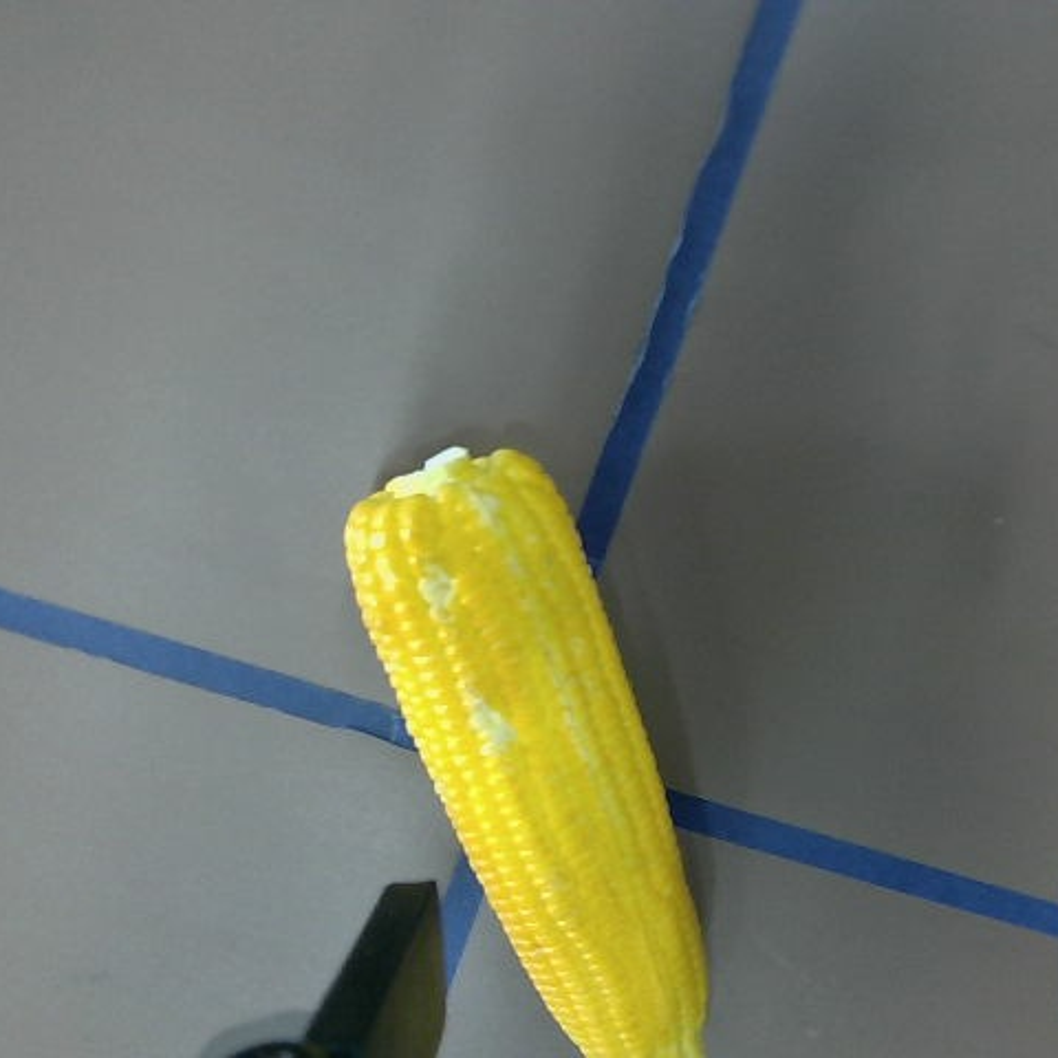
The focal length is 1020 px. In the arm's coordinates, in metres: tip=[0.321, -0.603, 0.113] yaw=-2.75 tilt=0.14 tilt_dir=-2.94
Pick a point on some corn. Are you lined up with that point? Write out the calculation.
Corn: at (538, 772)
Going straight down, the gripper lands at: (655, 685)
Error right in the picture ≈ -0.032 m
Error up in the picture ≈ -0.009 m
Picture right, in the arm's axes = (cos(yaw), sin(yaw)) = (cos(-2.75), sin(-2.75)) = (-0.924, -0.382)
Picture up, in the arm's axes = (-sin(yaw), cos(yaw)) = (0.382, -0.924)
Move = error right · picture right + error up · picture up = -0.032 · (-0.924, -0.382) + (-0.009) · (0.382, -0.924) = (0.026, 0.021) m
New position = tip + move = (0.321, -0.603) + (0.026, 0.021) = (0.347, -0.582) m
Length of the move = √(0.026² + 0.021²) = 0.033 m
Lined up (within 0.02 m)? 0.033 ≥ 0.02, so no
